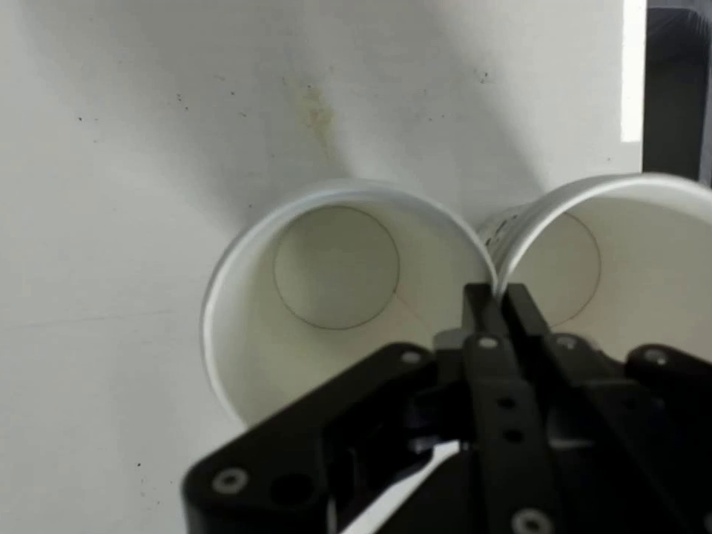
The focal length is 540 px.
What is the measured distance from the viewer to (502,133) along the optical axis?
0.29 metres

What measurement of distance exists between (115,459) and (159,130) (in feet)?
0.61

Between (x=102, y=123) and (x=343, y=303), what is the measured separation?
15.0 cm

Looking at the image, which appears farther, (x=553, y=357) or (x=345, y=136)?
(x=345, y=136)

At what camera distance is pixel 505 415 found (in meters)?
0.09

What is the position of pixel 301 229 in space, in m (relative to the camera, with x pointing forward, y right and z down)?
(0.269, -0.026, -0.018)

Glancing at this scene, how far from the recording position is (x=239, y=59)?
0.910 feet

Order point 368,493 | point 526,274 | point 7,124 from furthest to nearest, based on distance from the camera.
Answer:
point 7,124 > point 526,274 > point 368,493

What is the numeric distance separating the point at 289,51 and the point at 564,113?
14.7 cm

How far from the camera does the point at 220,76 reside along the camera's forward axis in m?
0.28

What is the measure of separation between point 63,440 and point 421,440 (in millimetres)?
269

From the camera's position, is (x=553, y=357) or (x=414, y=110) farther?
(x=414, y=110)

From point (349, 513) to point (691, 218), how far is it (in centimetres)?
14.8

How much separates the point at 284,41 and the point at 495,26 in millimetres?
108

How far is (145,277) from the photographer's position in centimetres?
29.8

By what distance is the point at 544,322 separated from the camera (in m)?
0.14

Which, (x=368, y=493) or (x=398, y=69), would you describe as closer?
(x=368, y=493)

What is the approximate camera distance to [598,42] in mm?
279

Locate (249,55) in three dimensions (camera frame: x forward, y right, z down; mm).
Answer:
(277, -53, -106)

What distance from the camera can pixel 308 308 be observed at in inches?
10.89

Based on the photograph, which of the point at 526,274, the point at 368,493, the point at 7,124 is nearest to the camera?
the point at 368,493

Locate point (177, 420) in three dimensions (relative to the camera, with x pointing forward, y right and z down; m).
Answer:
(0.315, -0.100, 0.087)

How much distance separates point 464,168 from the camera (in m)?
0.29
